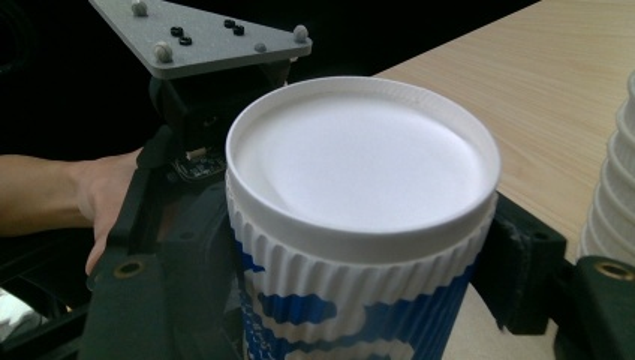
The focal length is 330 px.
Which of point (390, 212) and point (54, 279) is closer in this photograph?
point (390, 212)

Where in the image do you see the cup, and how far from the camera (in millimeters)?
(360, 173), 71 millimeters

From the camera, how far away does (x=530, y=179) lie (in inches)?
10.09

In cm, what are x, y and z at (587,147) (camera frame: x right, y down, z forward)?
(22.1, -2.6, 26.4)

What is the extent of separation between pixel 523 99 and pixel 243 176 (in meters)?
0.365

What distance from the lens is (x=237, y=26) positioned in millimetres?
136

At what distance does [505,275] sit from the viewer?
76 mm

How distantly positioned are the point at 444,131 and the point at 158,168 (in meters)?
0.119

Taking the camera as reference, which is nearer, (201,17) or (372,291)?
(372,291)

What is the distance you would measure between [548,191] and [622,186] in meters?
0.120

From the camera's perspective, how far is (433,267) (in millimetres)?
61

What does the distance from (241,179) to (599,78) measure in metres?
0.411

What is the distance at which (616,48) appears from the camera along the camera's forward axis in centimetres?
35.8

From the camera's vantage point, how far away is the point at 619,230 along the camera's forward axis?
0.139 metres

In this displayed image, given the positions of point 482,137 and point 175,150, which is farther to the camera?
point 175,150

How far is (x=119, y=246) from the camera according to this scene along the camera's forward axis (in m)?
0.115

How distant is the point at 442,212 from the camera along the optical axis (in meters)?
0.063

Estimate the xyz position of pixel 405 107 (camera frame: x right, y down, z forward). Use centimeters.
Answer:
(2.4, -1.9, 8.8)
